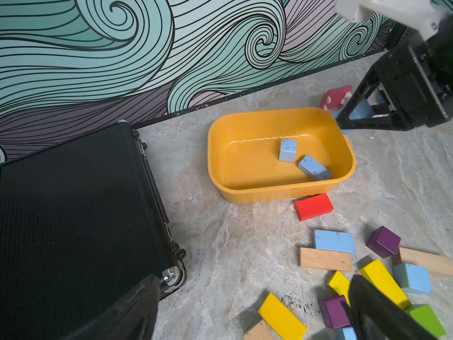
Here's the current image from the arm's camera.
Q: Relative to the gripper, how far over to the left or right is the blue cube located at (410, 275) in millimeters? Reply in plain English.
A: For the blue cube located at (410, 275): 216 millimeters to the right.
Q: Distance, please: fingertips to the blue brick located at (333, 241). (Unit: millimeters) Answer in a sentence.
A: The fingertips are 243 millimeters from the blue brick located at (333, 241).
Q: Figure out whether the tan plank located at (316, 259) lies left or right of the hand. Tell me briefly.
A: I'd say right.
Q: Which direction and how far sideways to align the fingertips with the yellow tray located at (250, 176) in millimeters? Tell me briefly.
A: My estimate is 6 millimeters to the left.
Q: how far forward along the tool axis is the yellow tray located at (250, 176) relative to the finger tips
(Unit: millimeters) Tell me briefly.
A: Roughly 267 millimeters.
Q: Would a 200 millimeters advance of the TCP along its approach vector fall short of the tan plank located at (316, 259)?
A: No.
Q: How far forward, along the gripper's axis, is the blue cube located at (410, 275) from the tips of the jaws in millimeters? Tell me briefly.
A: Something like 111 millimeters.
